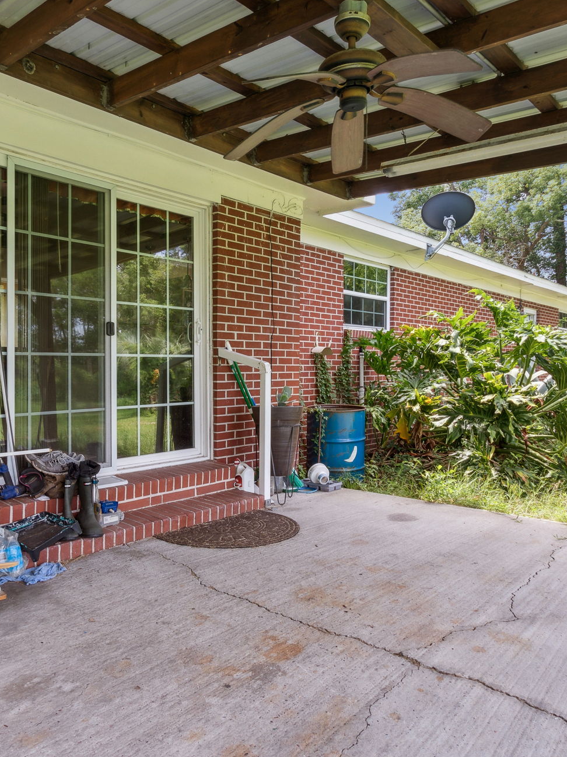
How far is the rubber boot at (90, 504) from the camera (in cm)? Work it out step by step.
Endpoints: (83, 476), (92, 538)
Physical size ~ 35.9 cm
Apparent size = sqrt((92 - 83)**2 + (538 - 476)**2) = 63 px
Focal length ~ 570 px
Depth = focal length * physical size / apparent size = 570 * 35.9 / 63 = 324.8 cm
